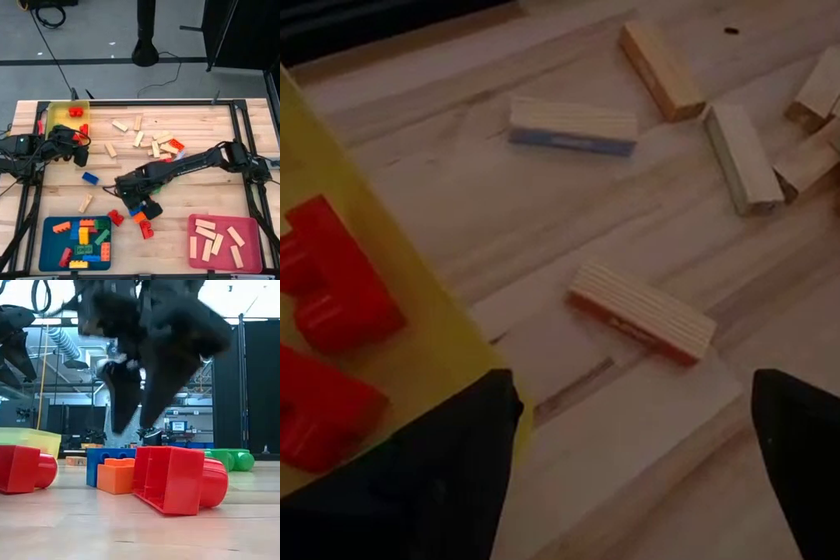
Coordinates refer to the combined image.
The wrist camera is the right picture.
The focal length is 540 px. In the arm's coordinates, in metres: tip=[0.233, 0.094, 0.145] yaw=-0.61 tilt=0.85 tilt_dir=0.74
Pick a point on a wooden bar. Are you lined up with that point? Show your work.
Wooden bar: pixel (639, 313)
Spot straight below the gripper: (532, 496)
Offset right in the picture ≈ 0.048 m
Offset up in the picture ≈ 0.087 m
Picture right, in the arm's axes = (cos(yaw), sin(yaw)) = (cos(-0.61), sin(-0.61)) = (0.820, -0.573)
Picture up, in the arm's axes = (-sin(yaw), cos(yaw)) = (0.573, 0.820)
Move = offset right · picture right + offset up · picture up = 0.048 · (0.820, -0.573) + 0.087 · (0.573, 0.820) = (0.089, 0.044) m
Goal = tip + move = (0.233, 0.094) + (0.089, 0.044) = (0.322, 0.138) m
Distance to move = √(0.089² + 0.044²) = 0.099 m
Lined up (within 0.02 m)? 0.099 ≥ 0.02, so no
